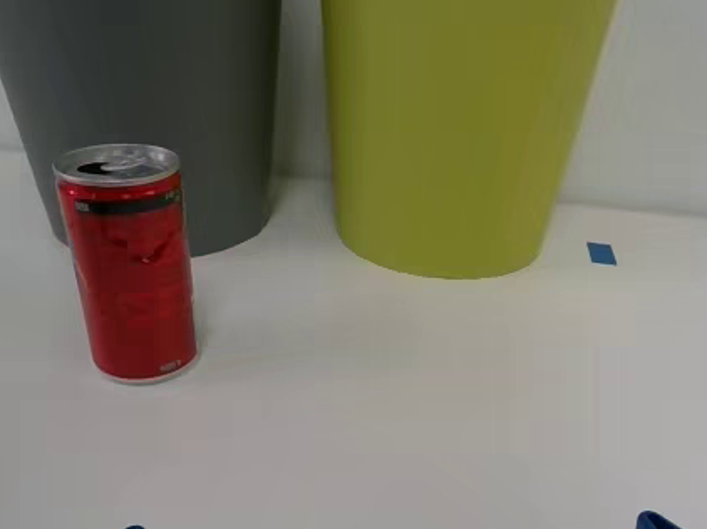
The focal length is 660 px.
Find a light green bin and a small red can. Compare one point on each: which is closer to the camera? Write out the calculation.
Light green bin: at (464, 62), depth ~ 36.1 cm
Small red can: at (129, 263), depth ~ 28.6 cm
Compare the depths: 28.6 < 36.1
Closer to the camera: small red can
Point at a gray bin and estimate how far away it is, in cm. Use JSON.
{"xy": [136, 27], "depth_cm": 35.1}
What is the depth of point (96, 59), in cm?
35.7
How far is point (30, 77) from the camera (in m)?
0.37
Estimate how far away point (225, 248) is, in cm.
46.0
